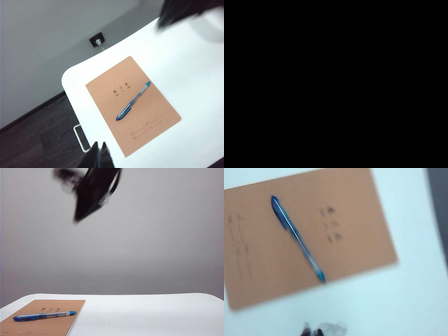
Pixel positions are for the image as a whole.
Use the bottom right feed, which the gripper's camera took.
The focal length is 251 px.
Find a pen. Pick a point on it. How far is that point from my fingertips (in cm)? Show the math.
Where the fingertips would meet: pixel (310, 334), depth ≈ 9.6 cm
Pen: pixel (297, 238), depth ≈ 37.5 cm
Ahead = object depth - fingertip depth = 37.5 - 9.6 = 27.9 cm
Right of the fingertips ≈ -4.5 cm
Down from the fingertips ≈ -3.4 cm
Straight-line distance = √(ahead² + right² + down²) = √(27.9² + (-4.5)² + (-3.4)²) = 28.5 cm
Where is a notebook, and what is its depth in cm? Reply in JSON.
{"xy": [347, 204], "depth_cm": 39.3}
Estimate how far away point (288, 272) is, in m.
0.37
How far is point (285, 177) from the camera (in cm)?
38.9
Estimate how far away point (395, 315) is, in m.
0.38
